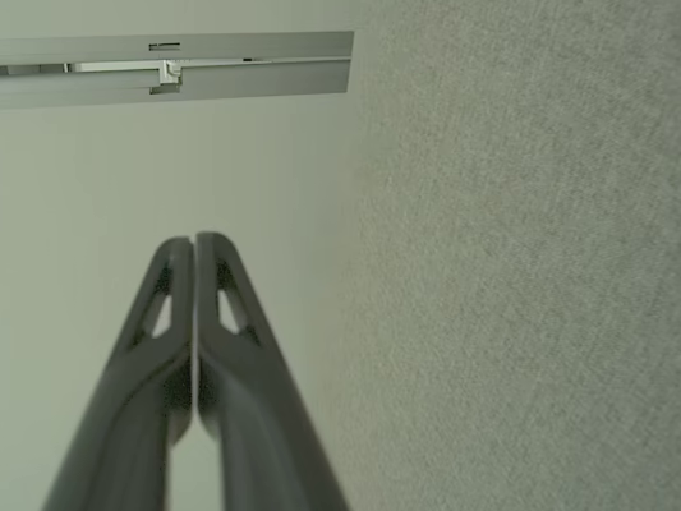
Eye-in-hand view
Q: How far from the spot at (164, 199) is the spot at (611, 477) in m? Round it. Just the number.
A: 0.67
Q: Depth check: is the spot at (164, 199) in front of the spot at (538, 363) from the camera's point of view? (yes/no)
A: No.
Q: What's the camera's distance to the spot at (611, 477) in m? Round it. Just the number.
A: 0.21
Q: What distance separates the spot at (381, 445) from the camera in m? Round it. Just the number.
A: 0.39
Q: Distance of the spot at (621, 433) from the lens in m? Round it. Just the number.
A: 0.21
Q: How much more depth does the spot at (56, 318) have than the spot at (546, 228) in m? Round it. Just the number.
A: 0.64
